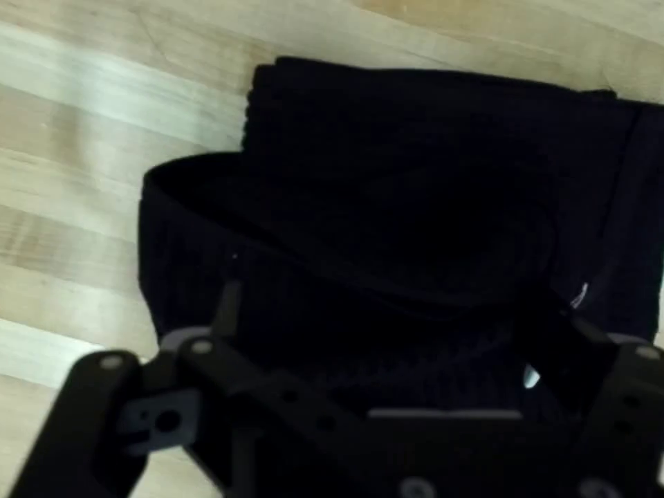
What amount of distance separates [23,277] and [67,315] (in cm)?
2.7

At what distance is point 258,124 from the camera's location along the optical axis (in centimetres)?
21.0

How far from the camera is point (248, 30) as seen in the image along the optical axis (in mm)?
225

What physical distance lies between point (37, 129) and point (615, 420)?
0.238 meters

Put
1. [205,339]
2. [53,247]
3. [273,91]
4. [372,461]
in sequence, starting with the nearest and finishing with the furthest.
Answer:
[372,461] → [205,339] → [273,91] → [53,247]

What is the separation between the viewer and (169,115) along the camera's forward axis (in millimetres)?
226

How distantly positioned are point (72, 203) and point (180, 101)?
68 millimetres

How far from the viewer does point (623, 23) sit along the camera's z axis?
0.798ft

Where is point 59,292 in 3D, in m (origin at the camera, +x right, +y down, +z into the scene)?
(-0.129, 0.021, 0.231)

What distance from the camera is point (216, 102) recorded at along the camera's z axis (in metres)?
0.227

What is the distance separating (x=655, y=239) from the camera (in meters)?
0.240

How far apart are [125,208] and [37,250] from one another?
0.046 meters

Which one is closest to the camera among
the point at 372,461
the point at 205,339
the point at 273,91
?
the point at 372,461

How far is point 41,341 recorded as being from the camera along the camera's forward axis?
0.233 m

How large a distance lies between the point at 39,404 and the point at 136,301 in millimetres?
71

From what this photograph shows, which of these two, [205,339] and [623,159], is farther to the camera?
[623,159]

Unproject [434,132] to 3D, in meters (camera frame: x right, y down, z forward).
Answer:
(0.043, -0.049, 0.217)

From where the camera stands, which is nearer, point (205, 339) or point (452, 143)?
point (205, 339)

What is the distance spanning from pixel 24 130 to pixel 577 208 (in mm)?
248

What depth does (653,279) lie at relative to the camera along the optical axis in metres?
0.243

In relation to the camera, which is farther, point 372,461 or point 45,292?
point 45,292

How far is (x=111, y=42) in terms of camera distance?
219 millimetres

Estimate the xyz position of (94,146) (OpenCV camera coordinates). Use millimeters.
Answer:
(-108, -46, 224)
